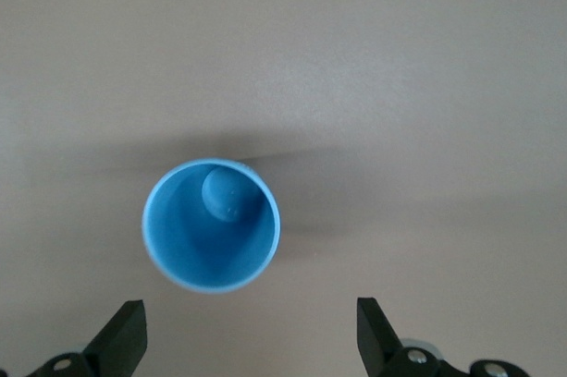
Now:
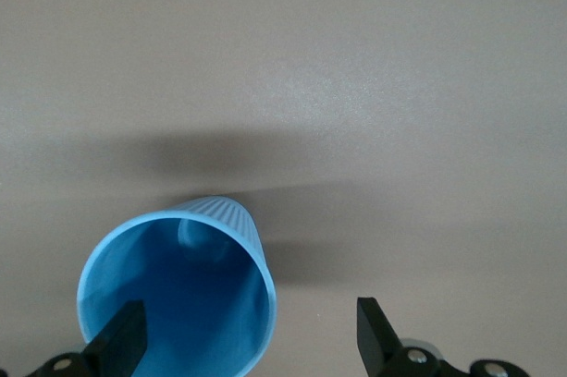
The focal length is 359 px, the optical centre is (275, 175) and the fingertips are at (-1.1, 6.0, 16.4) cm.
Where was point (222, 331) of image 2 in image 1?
[242, 255]
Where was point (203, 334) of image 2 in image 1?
[228, 258]
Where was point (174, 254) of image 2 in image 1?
[200, 210]
